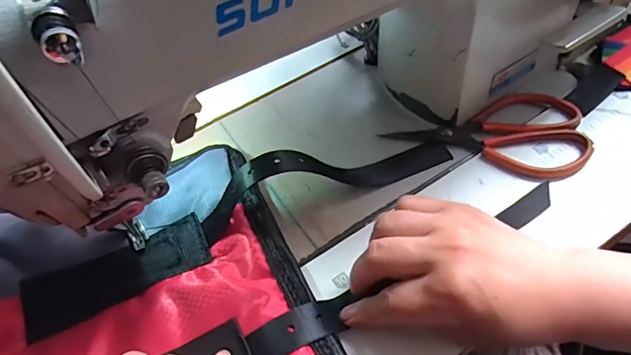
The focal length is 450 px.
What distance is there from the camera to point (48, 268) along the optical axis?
0.329m

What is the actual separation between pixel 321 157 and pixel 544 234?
0.705 feet

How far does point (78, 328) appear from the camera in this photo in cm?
30.1

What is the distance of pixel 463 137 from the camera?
0.385m

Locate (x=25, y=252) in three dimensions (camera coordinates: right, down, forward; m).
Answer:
(-0.212, 0.055, 0.326)

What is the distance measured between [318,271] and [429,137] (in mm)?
154

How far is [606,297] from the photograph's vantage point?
0.811 feet

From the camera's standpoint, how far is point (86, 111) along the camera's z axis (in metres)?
0.205

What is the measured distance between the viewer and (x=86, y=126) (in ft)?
0.684

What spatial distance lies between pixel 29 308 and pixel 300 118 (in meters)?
0.261

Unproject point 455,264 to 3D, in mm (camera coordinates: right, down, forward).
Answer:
(76, 47, 241)

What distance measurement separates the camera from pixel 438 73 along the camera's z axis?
0.361 m

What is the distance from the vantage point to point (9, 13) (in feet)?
0.565

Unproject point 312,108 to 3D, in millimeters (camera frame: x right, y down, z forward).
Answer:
(-2, -66, 425)

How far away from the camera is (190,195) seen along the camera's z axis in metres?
0.359

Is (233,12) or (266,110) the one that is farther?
(266,110)

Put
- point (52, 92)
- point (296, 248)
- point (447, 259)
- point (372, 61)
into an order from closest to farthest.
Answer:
point (52, 92)
point (447, 259)
point (296, 248)
point (372, 61)

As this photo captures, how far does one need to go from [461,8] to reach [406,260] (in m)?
0.181

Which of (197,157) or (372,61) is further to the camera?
(372,61)

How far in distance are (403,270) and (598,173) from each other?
9.10 inches

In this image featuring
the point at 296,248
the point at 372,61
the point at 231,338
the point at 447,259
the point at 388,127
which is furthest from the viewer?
the point at 372,61

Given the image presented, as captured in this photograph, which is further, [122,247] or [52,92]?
[122,247]

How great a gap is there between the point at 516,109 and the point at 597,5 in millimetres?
102
